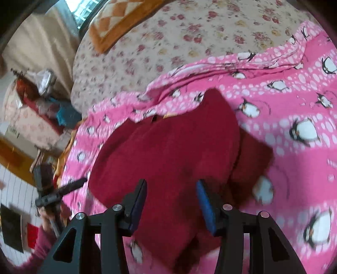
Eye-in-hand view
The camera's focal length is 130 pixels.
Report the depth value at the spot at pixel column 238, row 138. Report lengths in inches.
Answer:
around 5.7 in
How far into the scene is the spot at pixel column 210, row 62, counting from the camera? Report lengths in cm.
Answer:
around 25.1 cm
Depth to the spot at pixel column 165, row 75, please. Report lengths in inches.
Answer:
around 12.9 in
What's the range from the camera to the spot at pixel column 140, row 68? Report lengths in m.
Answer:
around 0.385 m
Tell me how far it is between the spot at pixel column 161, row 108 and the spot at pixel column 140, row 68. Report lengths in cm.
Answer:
around 17.6 cm
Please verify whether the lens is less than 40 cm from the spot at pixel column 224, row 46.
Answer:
yep
